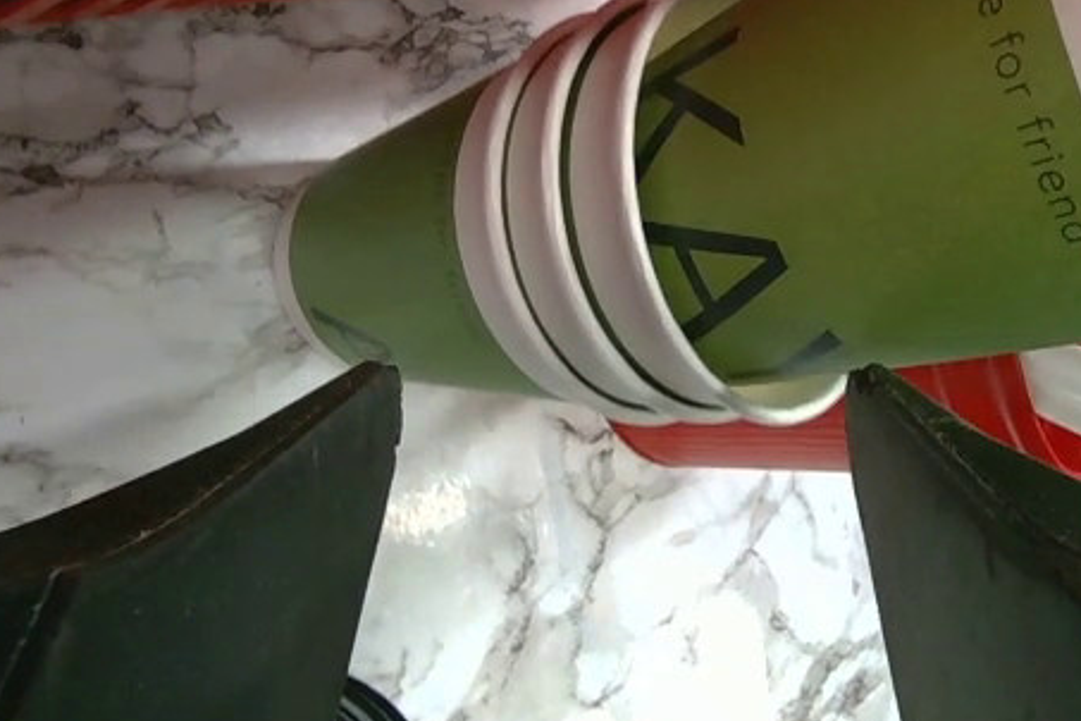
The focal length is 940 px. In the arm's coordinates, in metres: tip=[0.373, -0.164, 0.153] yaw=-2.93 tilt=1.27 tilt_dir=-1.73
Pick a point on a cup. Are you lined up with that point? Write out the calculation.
Cup: pixel (991, 130)
Spot straight below the gripper: (226, 422)
Offset right in the picture ≈ 0.001 m
Offset up in the picture ≈ 0.028 m
Picture right, in the arm's axes = (cos(yaw), sin(yaw)) = (cos(-2.93), sin(-2.93)) = (-0.978, -0.210)
Picture up, in the arm's axes = (-sin(yaw), cos(yaw)) = (0.210, -0.978)
Move = offset right × picture right + offset up × picture up = 0.001 × (-0.978, -0.210) + 0.028 × (0.210, -0.978) = (0.005, -0.028) m
Target = tip + move = (0.373, -0.164) + (0.005, -0.028) = (0.378, -0.192) m
Distance to move = √(0.005² + (-0.028)²) = 0.028 m
Lined up (within 0.02 m)? 0.028 ≥ 0.02, so no
